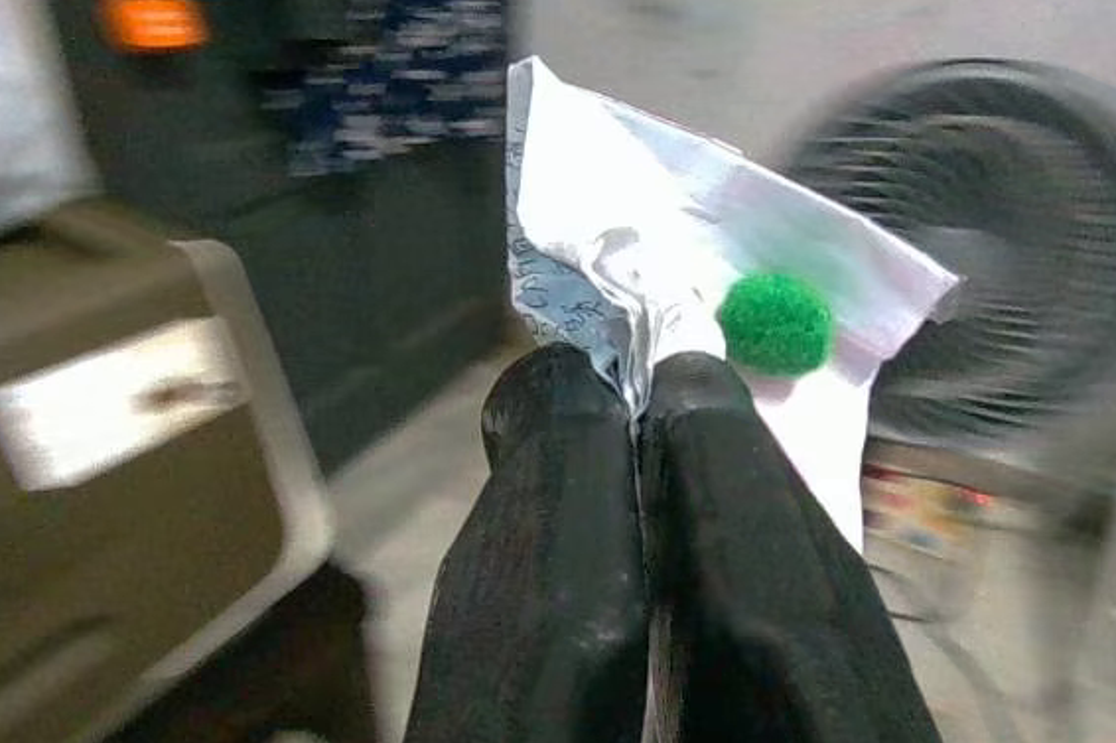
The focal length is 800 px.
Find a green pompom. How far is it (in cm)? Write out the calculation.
Location: (775, 322)
Edges: (774, 274), (774, 373)
Apparent size = 373 - 274 = 99 px
Actual size ≈ 1.6 cm
Depth = focal length * actual size / apparent size = 800 * 1.6 / 99 = 12.9 cm
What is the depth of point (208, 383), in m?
0.427
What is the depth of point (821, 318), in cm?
13.3
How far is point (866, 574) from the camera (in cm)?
6.5
